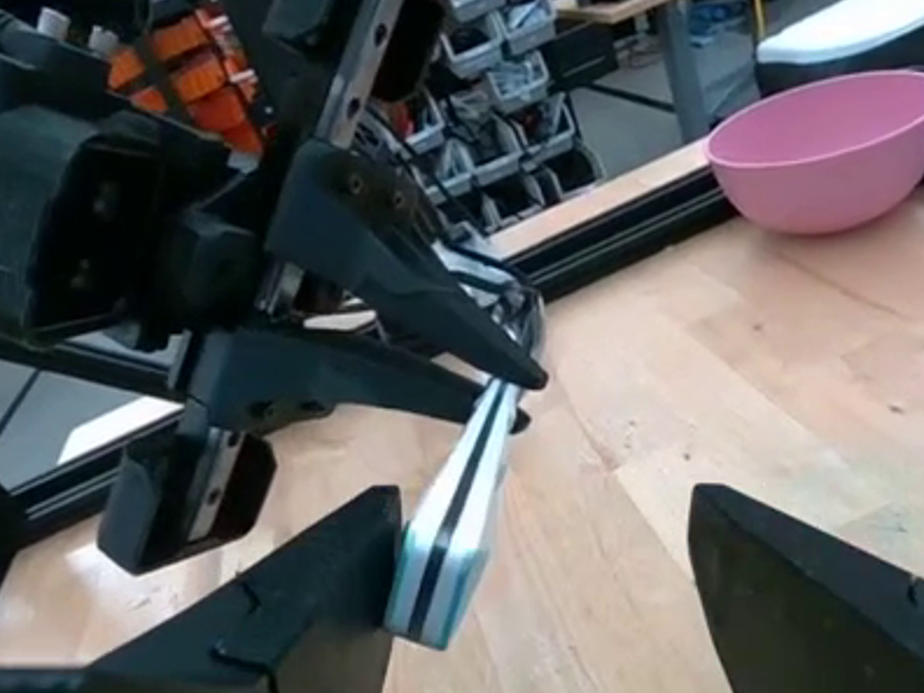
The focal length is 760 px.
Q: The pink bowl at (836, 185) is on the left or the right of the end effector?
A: right
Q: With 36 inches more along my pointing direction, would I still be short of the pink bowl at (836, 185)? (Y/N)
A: N
